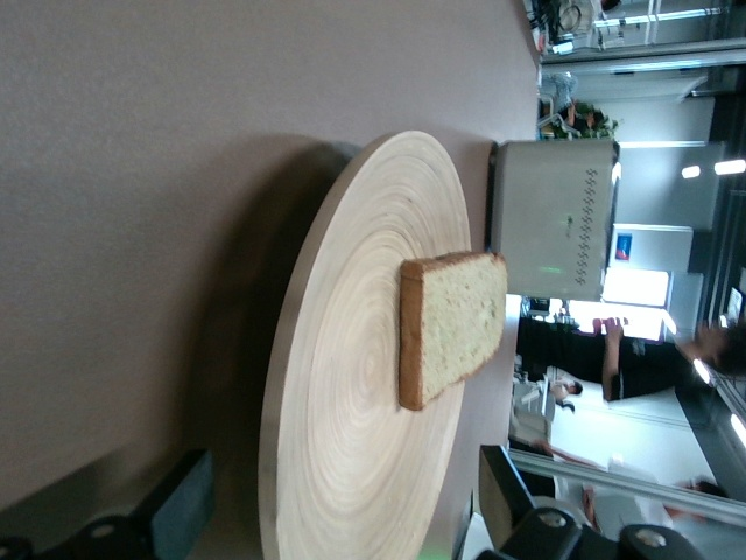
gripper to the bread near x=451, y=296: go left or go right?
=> Right.
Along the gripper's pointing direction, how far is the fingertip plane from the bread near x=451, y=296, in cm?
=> About 18.6 centimeters.
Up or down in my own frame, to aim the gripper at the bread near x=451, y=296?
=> Up.
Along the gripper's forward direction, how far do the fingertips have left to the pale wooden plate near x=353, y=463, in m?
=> About 0.099 meters.
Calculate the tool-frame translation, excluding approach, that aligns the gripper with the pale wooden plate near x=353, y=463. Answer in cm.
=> 0.3 centimeters left, then 5.2 centimeters down.
